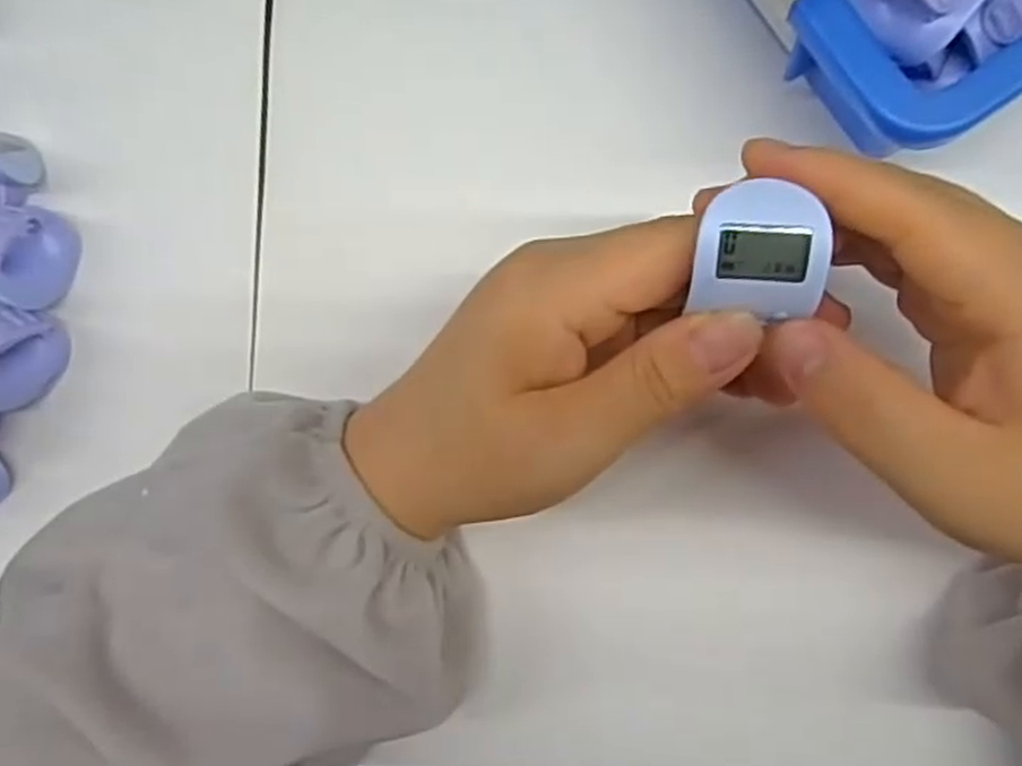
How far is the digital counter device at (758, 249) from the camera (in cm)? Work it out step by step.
Endpoints: (694, 247), (834, 247)
Actual size: about 3.3 cm
Size in pixels = 834 - 694 = 140 px
Focal length: about 850 px
Distance = focal length * actual size / size in pixels = 850 * 3.3 / 140 = 20.0 cm
